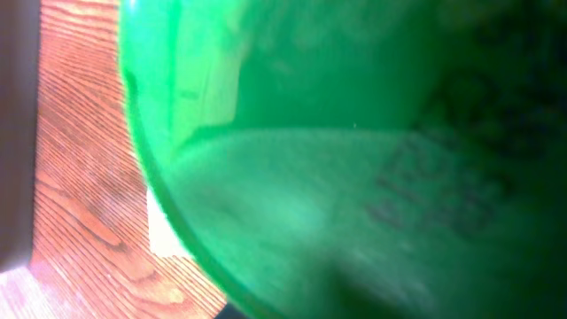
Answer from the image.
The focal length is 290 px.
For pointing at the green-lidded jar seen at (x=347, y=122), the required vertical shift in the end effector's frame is up.
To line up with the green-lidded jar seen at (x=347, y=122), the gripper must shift right.
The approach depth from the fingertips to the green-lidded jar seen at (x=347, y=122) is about 3.5 cm.
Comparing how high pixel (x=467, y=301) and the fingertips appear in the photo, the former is lower.
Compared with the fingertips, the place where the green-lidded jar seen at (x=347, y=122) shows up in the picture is higher.
